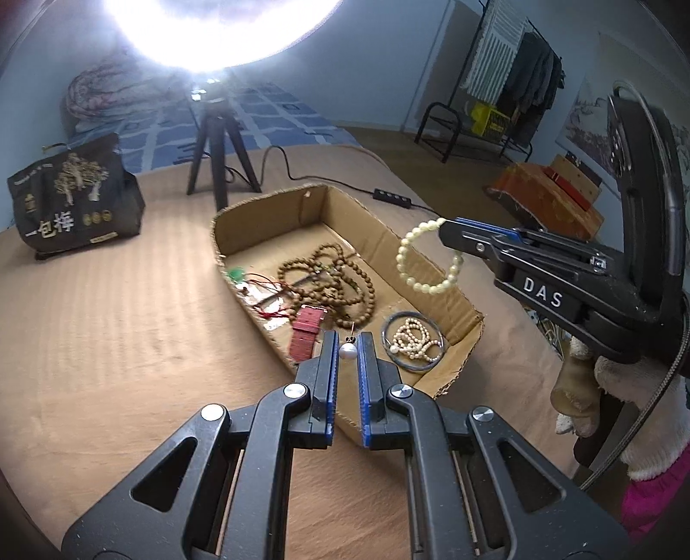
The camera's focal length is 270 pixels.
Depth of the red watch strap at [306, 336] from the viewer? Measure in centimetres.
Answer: 19 cm
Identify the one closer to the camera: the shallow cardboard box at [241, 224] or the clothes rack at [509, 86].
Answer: the shallow cardboard box
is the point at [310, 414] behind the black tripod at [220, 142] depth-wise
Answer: nope
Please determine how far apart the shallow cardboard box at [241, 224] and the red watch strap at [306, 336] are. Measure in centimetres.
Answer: 16 cm
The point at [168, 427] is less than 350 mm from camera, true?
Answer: yep
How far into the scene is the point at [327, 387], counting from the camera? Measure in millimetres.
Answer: 80 mm
